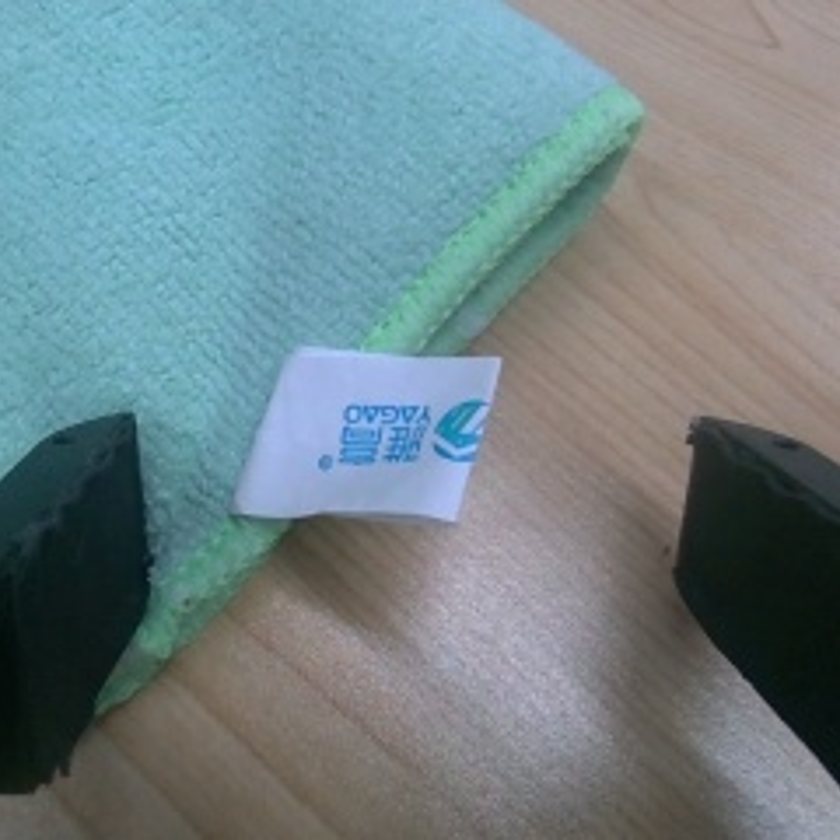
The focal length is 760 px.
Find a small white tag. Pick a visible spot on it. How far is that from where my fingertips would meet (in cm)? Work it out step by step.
Where the fingertips would meet: at (408, 463), depth ≈ 11.2 cm
Small white tag: at (372, 425), depth ≈ 8.5 cm
Ahead = object depth − fingertip depth = 8.5 − 11.2 = -2.7 cm
Right of the fingertips ≈ -0.6 cm
Down from the fingertips ≈ -0.6 cm
Straight-line distance = √(ahead² + right² + down²) = √((-2.7)² + (-0.6)² + (-0.6)²) = 2.8 cm
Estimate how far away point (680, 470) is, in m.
0.112
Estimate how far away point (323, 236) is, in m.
0.094
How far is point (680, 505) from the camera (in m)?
0.110
